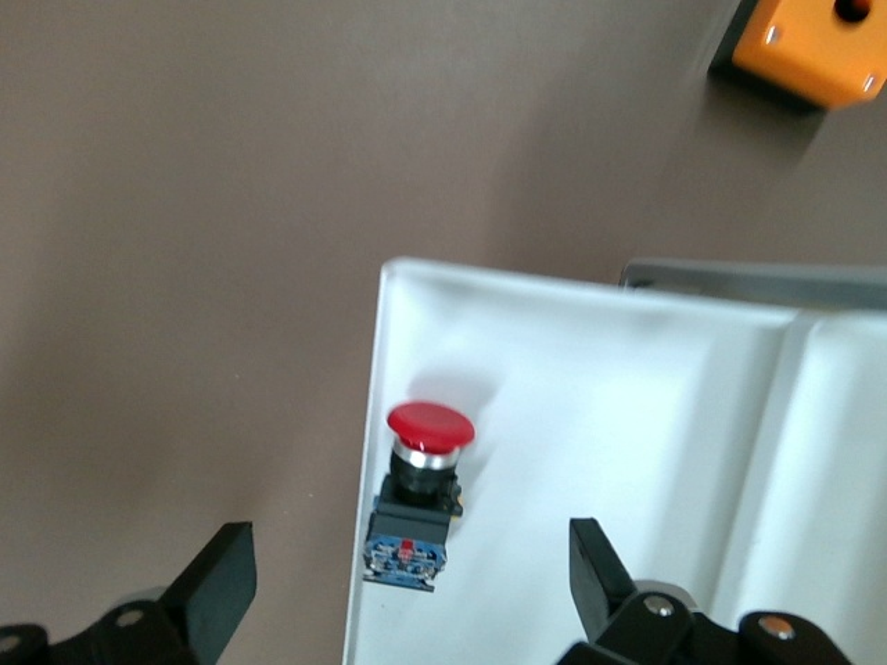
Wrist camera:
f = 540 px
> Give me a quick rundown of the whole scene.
A white tray with a raised divider sits on a brownish surface, holding a push button with a red mushroom cap and a blue-and-black base. An orange box with a black base is partly visible at the top right. Two black gripper fingers come in from the bottom edge.
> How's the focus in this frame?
The image is a bit soft and blurry overall.
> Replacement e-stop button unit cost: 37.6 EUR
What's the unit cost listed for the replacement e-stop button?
37.6 EUR
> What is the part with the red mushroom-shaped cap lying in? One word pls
Tray
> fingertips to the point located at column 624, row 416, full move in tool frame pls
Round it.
right 9 cm / up 1 cm / forward 9 cm
